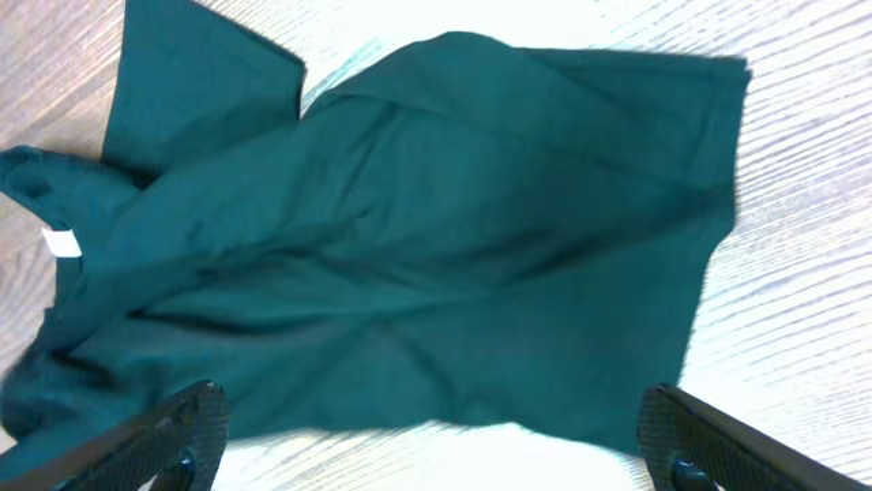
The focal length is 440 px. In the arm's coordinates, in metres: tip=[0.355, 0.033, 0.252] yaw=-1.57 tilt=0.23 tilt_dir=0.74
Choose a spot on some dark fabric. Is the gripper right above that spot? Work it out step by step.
Dark fabric: at (410, 258)
Spot straight below the gripper: (487, 205)
Offset right in the image ≈ -0.061 m
Offset up in the image ≈ -0.046 m
Image right, in the arm's axes = (cos(yaw), sin(yaw)) = (cos(-1.57), sin(-1.57)) = (0.001, -1.000)
Image up, in the arm's axes = (-sin(yaw), cos(yaw)) = (1.000, 0.001)
Move = offset right · image right + offset up · image up = -0.061 · (0.001, -1.000) + (-0.046) · (1.000, 0.001) = (-0.046, 0.061) m
Target = tip + move = (0.355, 0.033) + (-0.046, 0.061) = (0.309, 0.094) m
Length of the move = √((-0.046)² + 0.061²) = 0.076 m
Lined up (within 0.02 m)? 0.076 ≥ 0.02, so no
